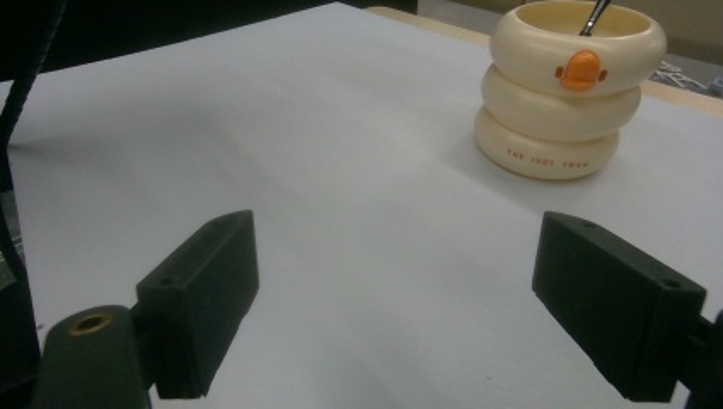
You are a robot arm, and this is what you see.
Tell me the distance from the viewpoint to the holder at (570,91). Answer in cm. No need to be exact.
Depth: 22cm.

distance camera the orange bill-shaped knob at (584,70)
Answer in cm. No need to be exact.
I'd estimate 21cm.

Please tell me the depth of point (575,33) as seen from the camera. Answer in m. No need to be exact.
About 0.26m.

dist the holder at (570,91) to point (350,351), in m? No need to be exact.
About 0.19m, straight-line.

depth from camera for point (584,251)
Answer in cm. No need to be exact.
That's 8cm.

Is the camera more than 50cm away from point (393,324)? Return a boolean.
False

